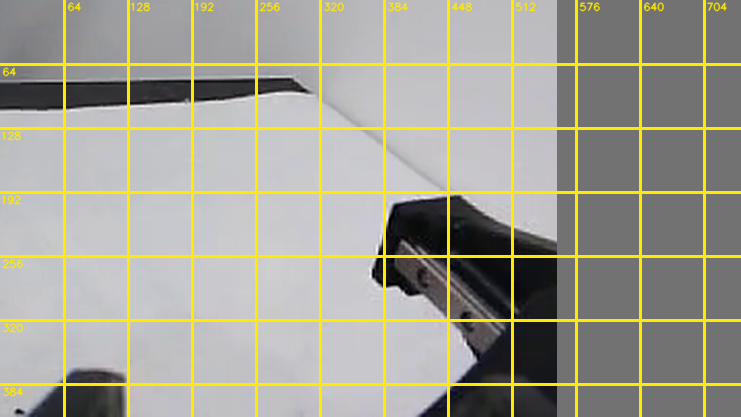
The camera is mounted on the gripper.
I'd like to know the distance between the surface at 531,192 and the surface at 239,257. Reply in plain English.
The estimated distance from the surface at 239,257 to the surface at 531,192 is 27.6 centimeters.
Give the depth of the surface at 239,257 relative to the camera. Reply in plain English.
In camera coordinates, the surface at 239,257 has a depth of 61.0 centimeters.
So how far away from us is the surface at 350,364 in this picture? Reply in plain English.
Along the camera's viewing axis, the surface at 350,364 is 56.0 centimeters out.
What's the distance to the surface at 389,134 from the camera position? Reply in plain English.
The surface at 389,134 sits 85.3 centimeters from the camera.
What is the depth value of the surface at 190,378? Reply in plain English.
The depth of the surface at 190,378 is 49.5 centimeters.
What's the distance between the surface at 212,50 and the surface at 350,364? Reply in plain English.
As the crow flies, the surface at 212,50 to the surface at 350,364 is 48.1 centimeters.
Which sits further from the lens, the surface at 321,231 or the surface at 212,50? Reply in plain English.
For the surface at 212,50 versus the surface at 321,231, the deeper object is the surface at 212,50.
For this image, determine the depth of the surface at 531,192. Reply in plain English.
From the lens, the surface at 531,192 is about 77.5 centimeters away.
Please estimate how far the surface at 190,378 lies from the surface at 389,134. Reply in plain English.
Straight-line distance, the surface at 190,378 to the surface at 389,134: 41.0 centimeters.
